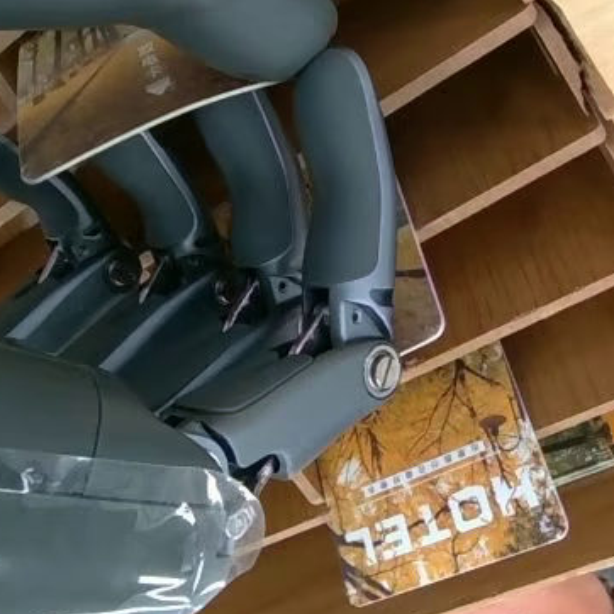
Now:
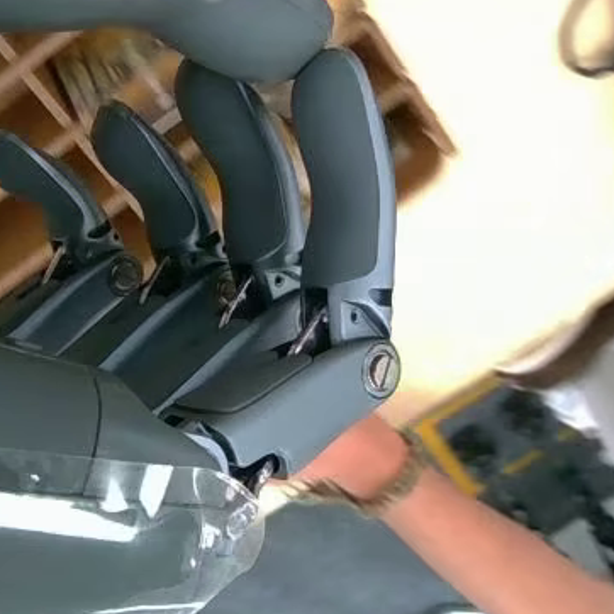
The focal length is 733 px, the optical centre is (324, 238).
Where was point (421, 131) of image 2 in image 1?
out of view
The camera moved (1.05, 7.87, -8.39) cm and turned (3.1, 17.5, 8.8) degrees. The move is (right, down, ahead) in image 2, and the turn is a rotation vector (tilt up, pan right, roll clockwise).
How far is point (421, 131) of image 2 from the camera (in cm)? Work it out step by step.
Same point in image 1: out of view, so can't triangulate
Estimated depth ≈ 27.6 cm
